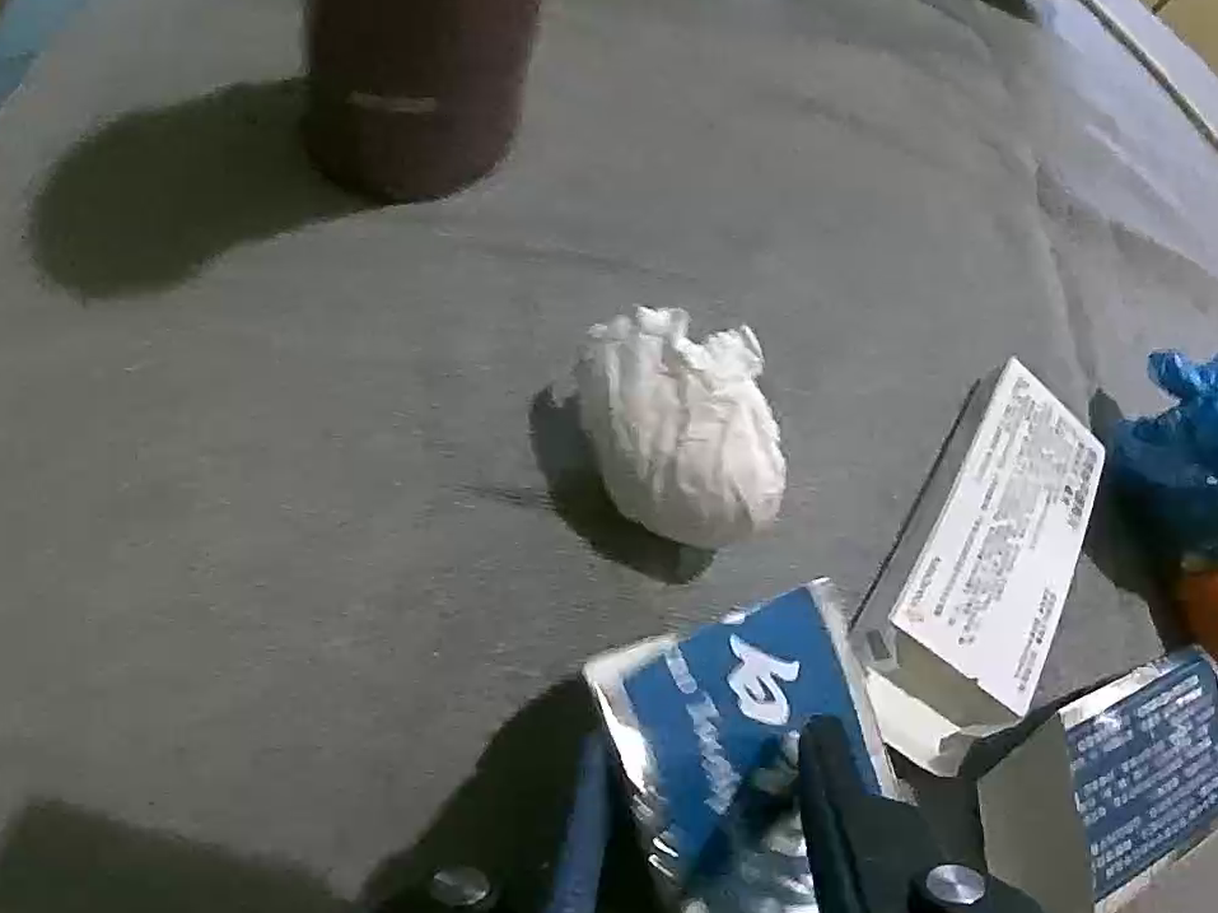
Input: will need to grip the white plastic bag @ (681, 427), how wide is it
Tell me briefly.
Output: The white plastic bag @ (681, 427) measures 3.7 cm across.
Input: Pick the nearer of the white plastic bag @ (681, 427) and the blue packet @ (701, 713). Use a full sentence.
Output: The white plastic bag @ (681, 427) and the blue packet @ (701, 713) differ in depth, and the closer of them is the blue packet.
